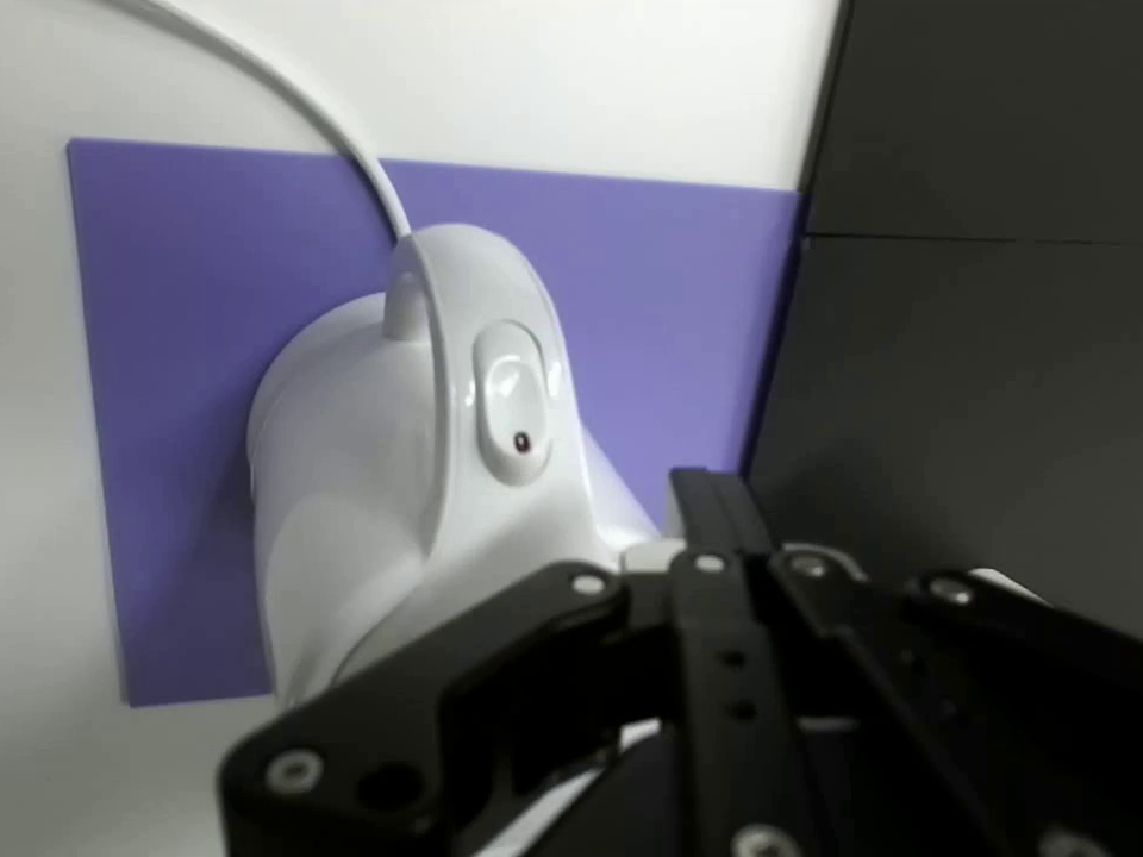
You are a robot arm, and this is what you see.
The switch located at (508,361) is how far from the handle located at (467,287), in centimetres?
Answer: The distance of the handle located at (467,287) from the switch located at (508,361) is about 2.5 centimetres.
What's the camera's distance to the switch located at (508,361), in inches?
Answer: In this image, the depth of the switch located at (508,361) is roughly 8.1 inches.
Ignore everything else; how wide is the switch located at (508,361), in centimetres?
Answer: The width across the switch located at (508,361) works out to 1.7 centimetres.
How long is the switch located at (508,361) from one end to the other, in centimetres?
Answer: The longest measurement of the switch located at (508,361) is around 3.9 centimetres.
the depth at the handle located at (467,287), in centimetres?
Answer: The distance from the camera to the handle located at (467,287) is 21.7 centimetres.
